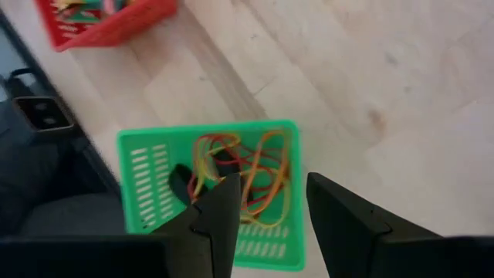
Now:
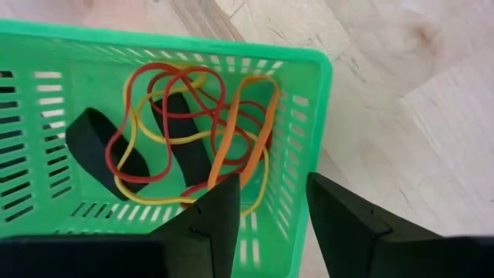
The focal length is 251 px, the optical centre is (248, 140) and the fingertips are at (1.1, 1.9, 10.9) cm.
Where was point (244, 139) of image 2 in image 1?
[268, 173]
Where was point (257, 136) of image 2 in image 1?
[278, 170]
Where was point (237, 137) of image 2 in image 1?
[263, 172]
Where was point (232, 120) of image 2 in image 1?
[255, 161]
